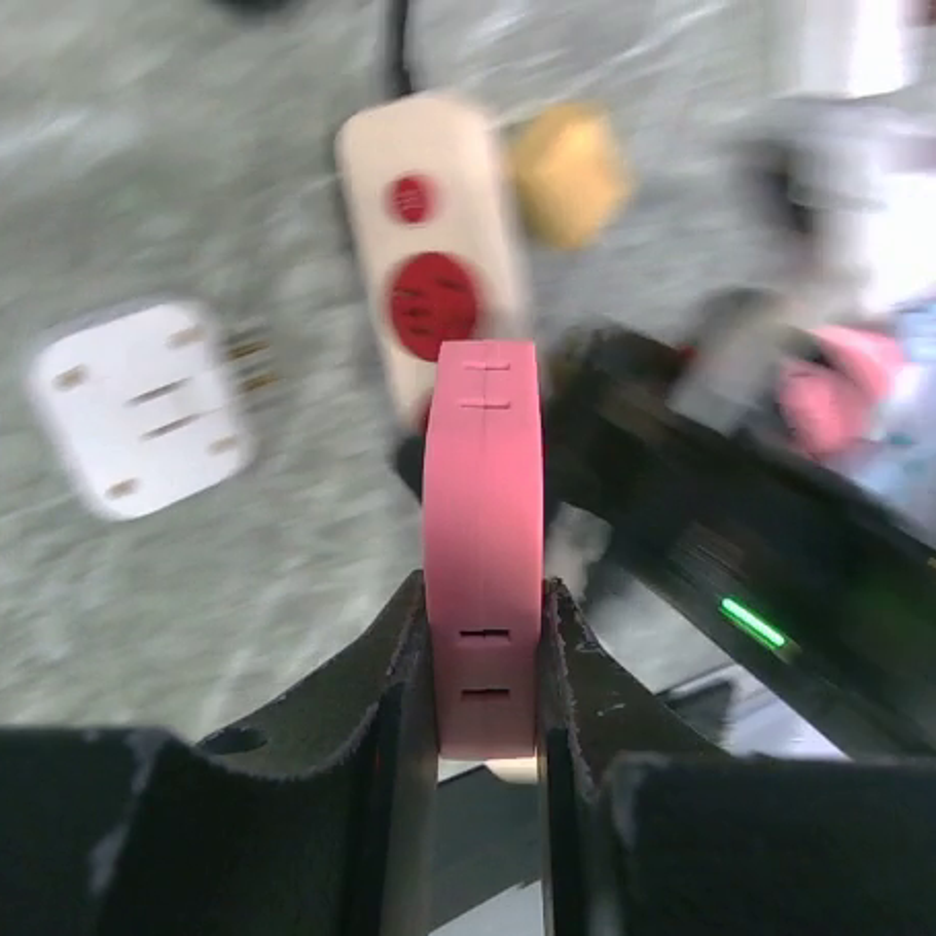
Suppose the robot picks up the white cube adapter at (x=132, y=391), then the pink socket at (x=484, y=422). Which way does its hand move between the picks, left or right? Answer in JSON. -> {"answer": "right"}
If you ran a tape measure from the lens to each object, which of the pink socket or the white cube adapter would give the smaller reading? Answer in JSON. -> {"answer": "the pink socket"}
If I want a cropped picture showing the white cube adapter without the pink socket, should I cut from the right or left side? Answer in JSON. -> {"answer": "right"}
